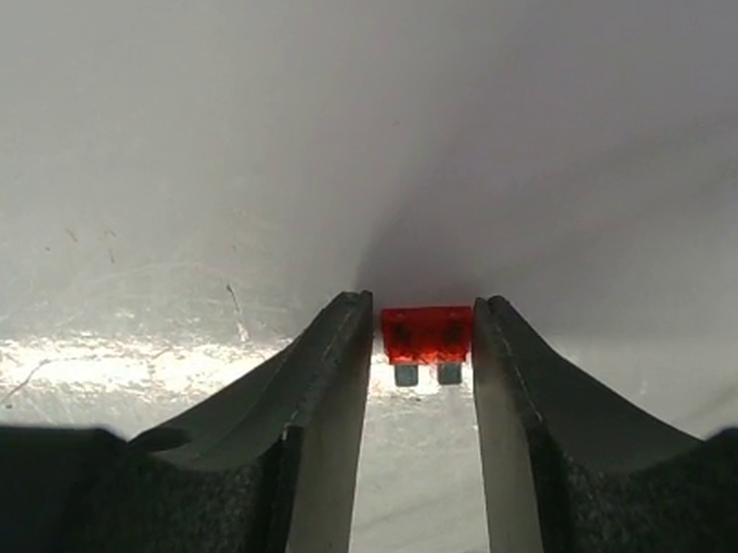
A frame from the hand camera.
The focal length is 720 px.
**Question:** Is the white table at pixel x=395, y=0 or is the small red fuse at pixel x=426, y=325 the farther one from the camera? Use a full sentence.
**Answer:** Comparing the white table at pixel x=395, y=0 with the small red fuse at pixel x=426, y=325, the object at greater depth is the small red fuse.

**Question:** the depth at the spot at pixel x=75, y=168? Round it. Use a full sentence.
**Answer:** The spot at pixel x=75, y=168 appears at a camera distance of 14 cm.

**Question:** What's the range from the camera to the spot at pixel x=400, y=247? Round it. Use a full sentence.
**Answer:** From the lens, the spot at pixel x=400, y=247 is about 15 cm away.

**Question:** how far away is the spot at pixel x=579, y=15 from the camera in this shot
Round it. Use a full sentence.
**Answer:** The camera sees the spot at pixel x=579, y=15 at a depth of 13 cm.

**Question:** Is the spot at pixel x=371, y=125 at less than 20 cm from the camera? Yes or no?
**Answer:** Yes.

